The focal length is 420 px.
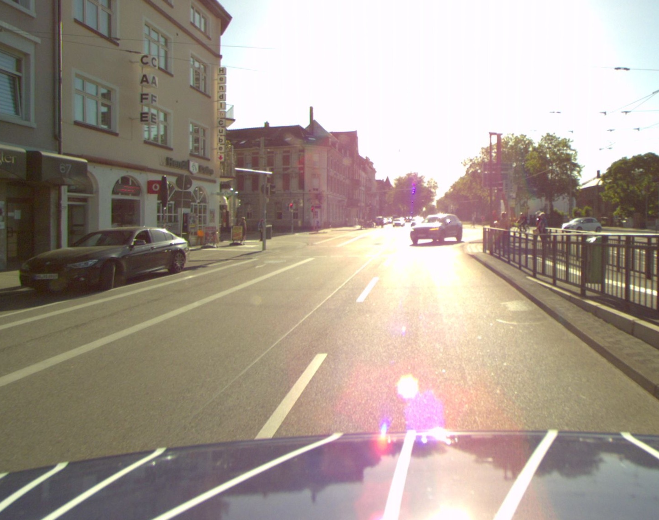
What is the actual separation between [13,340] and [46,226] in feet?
35.1

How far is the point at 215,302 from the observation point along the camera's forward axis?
9379mm

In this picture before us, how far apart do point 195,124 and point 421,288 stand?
20.0 m

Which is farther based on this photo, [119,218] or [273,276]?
[119,218]

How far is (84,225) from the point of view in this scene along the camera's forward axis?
18.6 m

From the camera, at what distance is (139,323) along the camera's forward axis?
26.3 ft

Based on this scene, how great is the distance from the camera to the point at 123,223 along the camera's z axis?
2211 centimetres

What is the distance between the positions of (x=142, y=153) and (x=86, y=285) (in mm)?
11989

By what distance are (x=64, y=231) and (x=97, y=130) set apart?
14.2 feet

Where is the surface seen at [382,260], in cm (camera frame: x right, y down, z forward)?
(217, 0, 1597)

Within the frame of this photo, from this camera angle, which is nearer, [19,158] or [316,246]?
[19,158]

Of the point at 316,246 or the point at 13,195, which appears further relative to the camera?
the point at 316,246

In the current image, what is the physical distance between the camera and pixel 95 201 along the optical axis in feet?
61.3

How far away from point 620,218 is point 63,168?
78.0 meters

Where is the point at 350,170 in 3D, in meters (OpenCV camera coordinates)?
(4.53, -16.17, 75.23)

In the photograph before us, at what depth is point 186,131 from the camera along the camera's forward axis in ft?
79.4

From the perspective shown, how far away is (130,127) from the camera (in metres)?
20.0

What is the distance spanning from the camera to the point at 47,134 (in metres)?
16.2

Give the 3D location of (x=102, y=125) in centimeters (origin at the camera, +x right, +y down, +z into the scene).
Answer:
(-912, -570, 1925)

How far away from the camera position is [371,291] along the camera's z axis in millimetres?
9333

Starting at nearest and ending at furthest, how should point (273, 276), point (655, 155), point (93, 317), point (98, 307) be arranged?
point (93, 317) < point (98, 307) < point (273, 276) < point (655, 155)

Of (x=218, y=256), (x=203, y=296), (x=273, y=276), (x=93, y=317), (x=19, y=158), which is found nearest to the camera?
(x=93, y=317)

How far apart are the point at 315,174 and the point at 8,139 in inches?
1705
